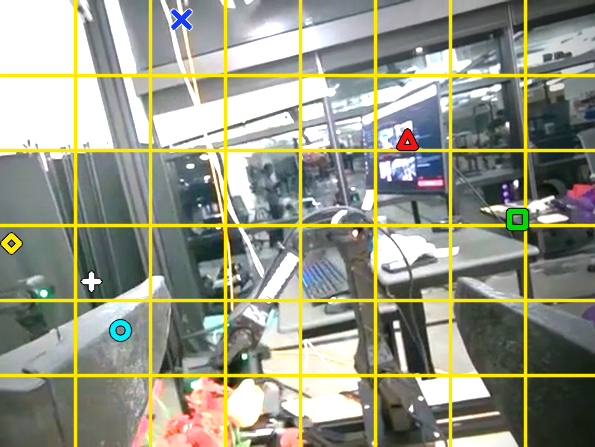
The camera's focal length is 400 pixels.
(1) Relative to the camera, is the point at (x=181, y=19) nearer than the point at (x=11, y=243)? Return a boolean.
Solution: False
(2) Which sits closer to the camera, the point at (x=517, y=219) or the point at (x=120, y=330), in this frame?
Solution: The closer one is the point at (x=120, y=330).
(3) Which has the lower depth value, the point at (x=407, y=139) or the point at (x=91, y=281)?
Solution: The point at (x=407, y=139).
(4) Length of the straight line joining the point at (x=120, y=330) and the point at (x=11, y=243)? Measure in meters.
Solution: I get 2.50 m.
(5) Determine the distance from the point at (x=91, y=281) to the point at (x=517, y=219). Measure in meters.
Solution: The distance is about 2.62 m.
